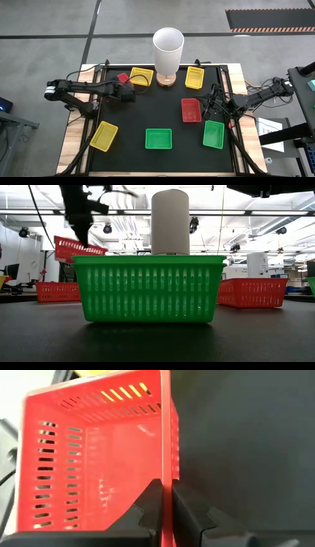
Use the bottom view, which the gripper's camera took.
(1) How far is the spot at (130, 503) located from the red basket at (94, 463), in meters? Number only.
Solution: 0.050
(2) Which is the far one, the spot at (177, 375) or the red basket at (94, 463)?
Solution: spot at (177, 375)
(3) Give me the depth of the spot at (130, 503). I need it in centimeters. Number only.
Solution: 17.0
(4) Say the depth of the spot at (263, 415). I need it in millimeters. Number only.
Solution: 244
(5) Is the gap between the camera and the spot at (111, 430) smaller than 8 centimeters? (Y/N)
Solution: N
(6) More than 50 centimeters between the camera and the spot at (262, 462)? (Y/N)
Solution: N
